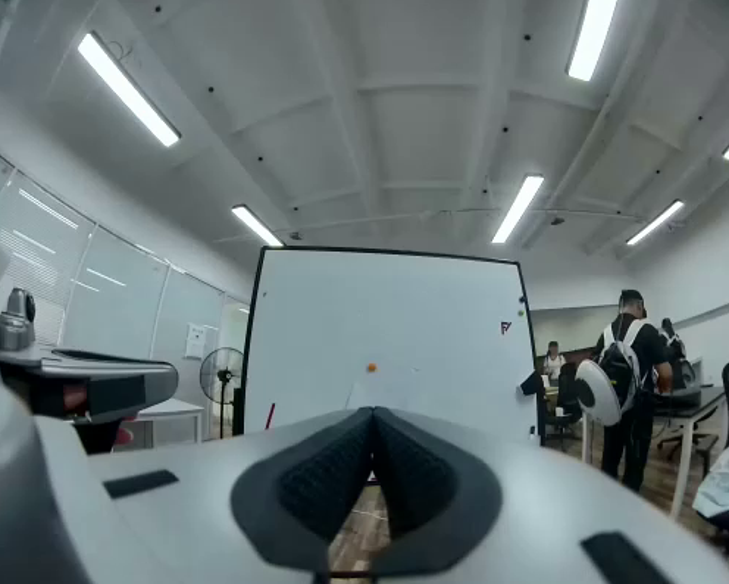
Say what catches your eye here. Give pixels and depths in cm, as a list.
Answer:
- magnet (372,367): 80.2 cm

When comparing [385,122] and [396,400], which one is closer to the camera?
[396,400]

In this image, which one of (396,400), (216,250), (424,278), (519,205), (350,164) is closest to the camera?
(396,400)

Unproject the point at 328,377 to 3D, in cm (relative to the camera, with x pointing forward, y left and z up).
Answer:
(78.0, 13.4, -31.4)

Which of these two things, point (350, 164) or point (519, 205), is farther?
point (350, 164)

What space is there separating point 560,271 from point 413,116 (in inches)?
171.70

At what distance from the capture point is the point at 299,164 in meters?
2.961

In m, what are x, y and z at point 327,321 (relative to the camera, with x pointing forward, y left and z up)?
(0.853, 0.146, -0.114)

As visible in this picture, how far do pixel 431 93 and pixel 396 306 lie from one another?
261.6 cm

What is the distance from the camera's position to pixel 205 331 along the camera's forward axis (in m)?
3.487

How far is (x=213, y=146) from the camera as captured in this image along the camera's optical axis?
87.73 inches

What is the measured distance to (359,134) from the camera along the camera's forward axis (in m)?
2.412

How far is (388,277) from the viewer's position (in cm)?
93.5

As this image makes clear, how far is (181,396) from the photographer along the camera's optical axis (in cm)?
294.4

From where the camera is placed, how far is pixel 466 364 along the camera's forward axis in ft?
2.705

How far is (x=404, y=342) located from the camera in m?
0.840

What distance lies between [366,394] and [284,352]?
0.347 metres

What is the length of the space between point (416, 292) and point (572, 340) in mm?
5006
